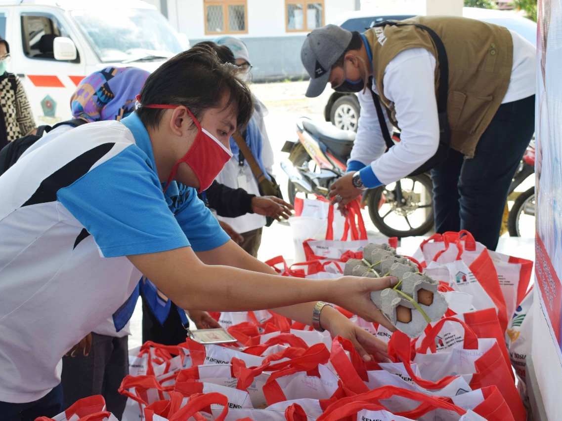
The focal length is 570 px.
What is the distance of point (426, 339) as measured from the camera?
4.80ft

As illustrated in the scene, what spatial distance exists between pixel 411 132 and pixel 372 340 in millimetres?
1147

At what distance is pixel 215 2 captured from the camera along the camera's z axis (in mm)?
16817

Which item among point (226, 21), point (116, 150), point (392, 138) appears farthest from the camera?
point (226, 21)

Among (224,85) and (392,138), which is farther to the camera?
(392,138)

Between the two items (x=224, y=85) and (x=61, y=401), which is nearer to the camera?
(x=224, y=85)

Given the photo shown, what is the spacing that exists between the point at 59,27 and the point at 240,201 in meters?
4.94

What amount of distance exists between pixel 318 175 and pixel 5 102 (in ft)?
8.44

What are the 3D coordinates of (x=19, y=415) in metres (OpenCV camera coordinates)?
(-0.61, 0.48, 1.32)

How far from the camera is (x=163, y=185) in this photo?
1.36 metres

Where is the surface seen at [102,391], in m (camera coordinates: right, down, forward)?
(-0.64, 0.65, 2.03)

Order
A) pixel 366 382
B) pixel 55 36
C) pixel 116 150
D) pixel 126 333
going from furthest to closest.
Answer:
pixel 55 36, pixel 126 333, pixel 366 382, pixel 116 150

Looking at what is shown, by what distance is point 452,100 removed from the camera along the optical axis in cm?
247

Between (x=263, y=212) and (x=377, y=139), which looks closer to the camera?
(x=263, y=212)

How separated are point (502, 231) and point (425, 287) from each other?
11.2 feet

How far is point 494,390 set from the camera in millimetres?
1216

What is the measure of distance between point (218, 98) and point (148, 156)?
0.21 m

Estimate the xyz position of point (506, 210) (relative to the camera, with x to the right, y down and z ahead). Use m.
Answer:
(1.71, 0.00, 4.35)

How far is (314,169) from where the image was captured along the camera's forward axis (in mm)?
5771

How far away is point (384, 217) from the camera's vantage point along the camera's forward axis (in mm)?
5343

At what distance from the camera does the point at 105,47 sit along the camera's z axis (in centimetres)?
634

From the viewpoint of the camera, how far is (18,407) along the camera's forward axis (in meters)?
1.30

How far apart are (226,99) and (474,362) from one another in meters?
0.89
